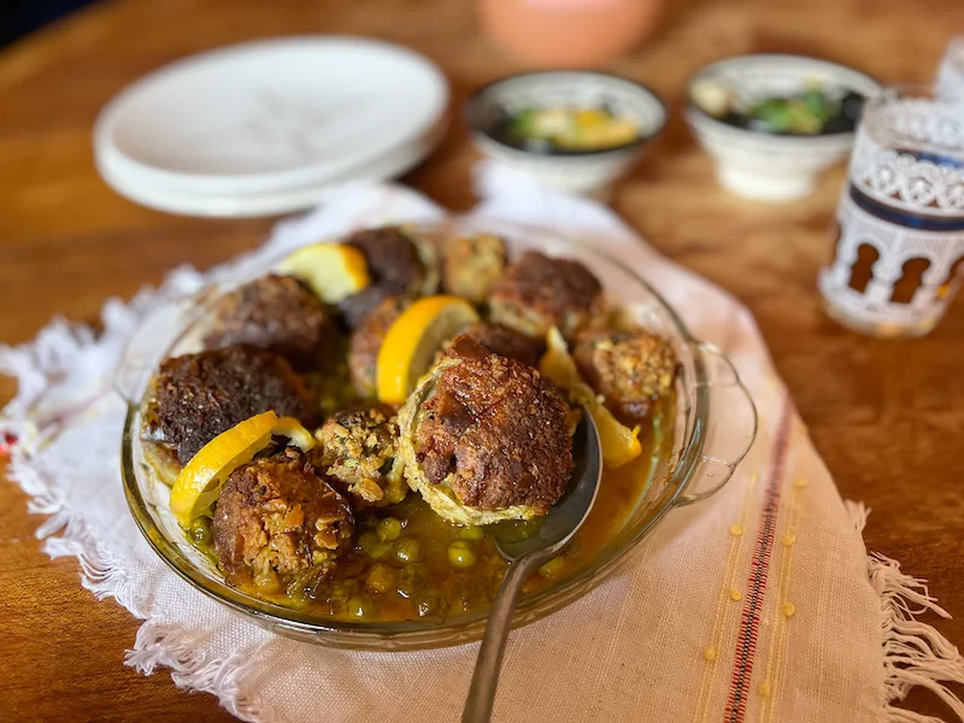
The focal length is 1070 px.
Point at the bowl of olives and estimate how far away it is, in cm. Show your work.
Pixel: (776, 119)
Edge pixels: (694, 131), (880, 88)
Apparent size = √((880 - 694)² + (131 - 88)²) = 191 px
Physical size ≈ 11.2 cm
Depth = focal length · physical size / apparent size = 1070 · 11.2 / 191 = 62.7 cm
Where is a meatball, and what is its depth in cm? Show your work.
Pixel: (486, 438)
Edge pixels: (435, 370), (541, 512)
Apparent size = √((541 - 435)² + (512 - 370)²) = 177 px
Physical size ≈ 6.9 cm
Depth = focal length · physical size / apparent size = 1070 · 6.9 / 177 = 41.7 cm
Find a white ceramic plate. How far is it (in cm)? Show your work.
Pixel: (268, 116)
Edge pixels: (94, 145), (446, 87)
Apparent size = √((446 - 94)² + (145 - 87)²) = 357 px
Physical size ≈ 23.9 cm
Depth = focal length · physical size / apparent size = 1070 · 23.9 / 357 = 71.6 cm
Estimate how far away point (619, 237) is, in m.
0.603
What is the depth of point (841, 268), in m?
0.534
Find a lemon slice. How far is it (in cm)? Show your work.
Pixel: (228, 460)
Edge pixels: (171, 504), (291, 417)
Apparent size = √((291 - 171)² + (504 - 417)²) = 148 px
Physical size ≈ 5.9 cm
Depth = focal length · physical size / apparent size = 1070 · 5.9 / 148 = 42.7 cm
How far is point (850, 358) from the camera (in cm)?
52.9
